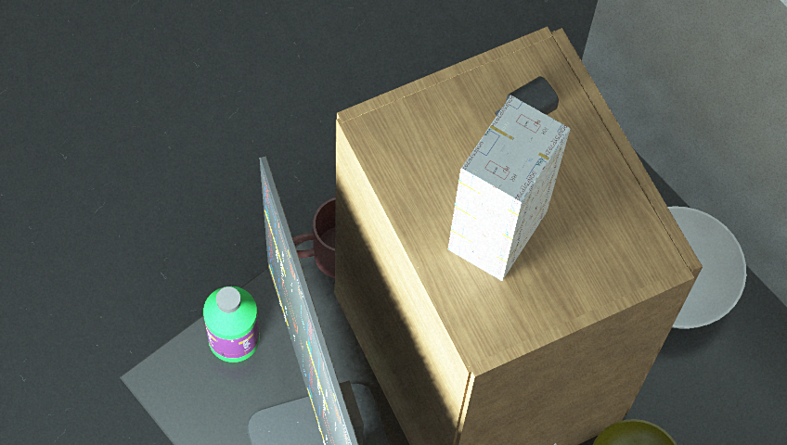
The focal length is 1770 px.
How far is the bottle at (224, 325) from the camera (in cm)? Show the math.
Physical size: about 6.5 cm
Edges: (206, 328), (257, 320)
Size in pixels = sqrt((257 - 206)^2 + (328 - 320)^2) = 52 px
Distance = focal length * physical size / size in pixels = 1770 * 6.5 / 52 = 221.2 cm
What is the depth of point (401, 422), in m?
2.260
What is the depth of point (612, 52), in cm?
254.7
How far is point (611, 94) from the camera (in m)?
2.632
